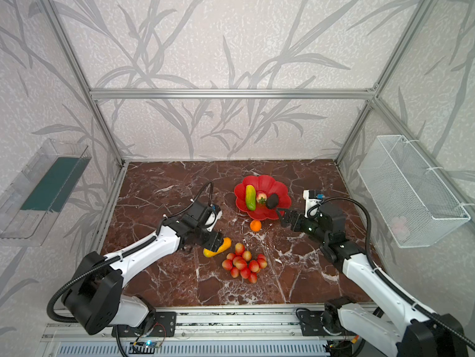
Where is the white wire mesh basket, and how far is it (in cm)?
(416, 205), 64.5 cm
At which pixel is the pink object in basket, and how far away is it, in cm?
(399, 227), 74.9 cm
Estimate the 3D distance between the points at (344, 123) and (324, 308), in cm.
83.9
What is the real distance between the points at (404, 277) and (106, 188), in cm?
132.7
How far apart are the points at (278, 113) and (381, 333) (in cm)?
86.5
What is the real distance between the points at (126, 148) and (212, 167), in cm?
46.9
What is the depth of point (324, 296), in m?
0.819
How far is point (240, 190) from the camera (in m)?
1.070
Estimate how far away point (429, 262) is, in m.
0.751
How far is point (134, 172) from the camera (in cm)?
119.7
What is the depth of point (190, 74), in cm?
92.1
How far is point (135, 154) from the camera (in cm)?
124.8
